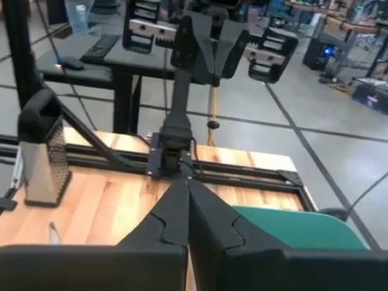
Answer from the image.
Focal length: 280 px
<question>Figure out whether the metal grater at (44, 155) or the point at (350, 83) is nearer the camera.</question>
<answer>The metal grater at (44, 155)</answer>
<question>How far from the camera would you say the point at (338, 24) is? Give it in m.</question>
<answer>4.934 m</answer>
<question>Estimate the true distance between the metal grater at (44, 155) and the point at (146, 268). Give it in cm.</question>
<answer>57.4 cm</answer>
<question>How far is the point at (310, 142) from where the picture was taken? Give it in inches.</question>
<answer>115.3 in</answer>
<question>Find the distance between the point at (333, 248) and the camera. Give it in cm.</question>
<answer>57.3 cm</answer>
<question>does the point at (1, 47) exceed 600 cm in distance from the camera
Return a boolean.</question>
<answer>False</answer>
